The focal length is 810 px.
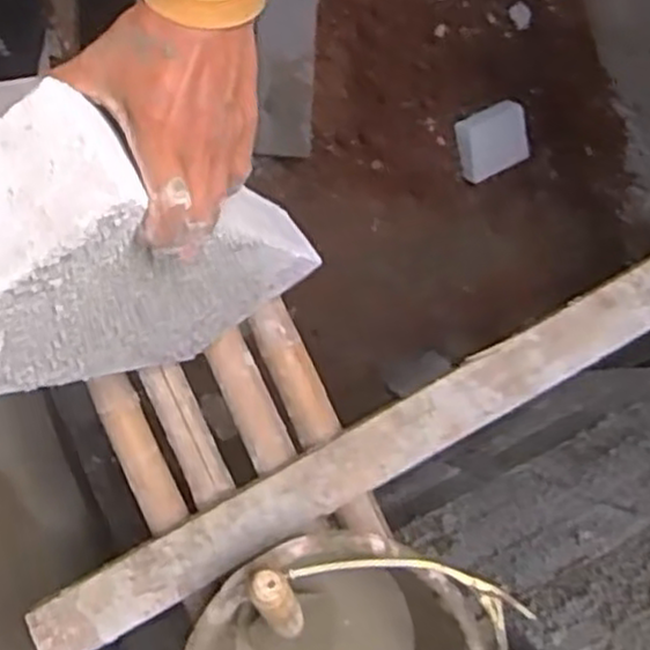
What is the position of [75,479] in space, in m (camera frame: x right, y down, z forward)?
(-0.689, 0.414, 2.208)

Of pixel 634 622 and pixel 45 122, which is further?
pixel 634 622

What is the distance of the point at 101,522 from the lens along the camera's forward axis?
7.463ft

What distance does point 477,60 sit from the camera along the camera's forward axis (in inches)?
99.55

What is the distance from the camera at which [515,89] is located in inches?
102.68

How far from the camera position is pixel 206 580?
0.903 meters

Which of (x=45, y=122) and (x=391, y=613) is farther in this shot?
(x=391, y=613)

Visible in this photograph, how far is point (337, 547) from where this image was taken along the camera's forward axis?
78.1 cm

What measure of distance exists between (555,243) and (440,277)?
1.233ft

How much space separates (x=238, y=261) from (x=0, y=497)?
1010 millimetres

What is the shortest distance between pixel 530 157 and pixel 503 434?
106.5cm

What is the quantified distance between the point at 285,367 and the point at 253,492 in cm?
15.5

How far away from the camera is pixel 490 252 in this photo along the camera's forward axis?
2.634 metres

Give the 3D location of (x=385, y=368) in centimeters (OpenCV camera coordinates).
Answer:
(17.0, 11.9, 255.9)

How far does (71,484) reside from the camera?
2135mm

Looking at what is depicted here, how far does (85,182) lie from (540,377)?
69.1 centimetres

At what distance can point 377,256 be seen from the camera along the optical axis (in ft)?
8.660

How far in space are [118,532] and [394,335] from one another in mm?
1005

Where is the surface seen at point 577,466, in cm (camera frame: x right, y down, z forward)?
(43.8, 24.1, 156.4)

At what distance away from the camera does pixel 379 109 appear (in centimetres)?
273.4
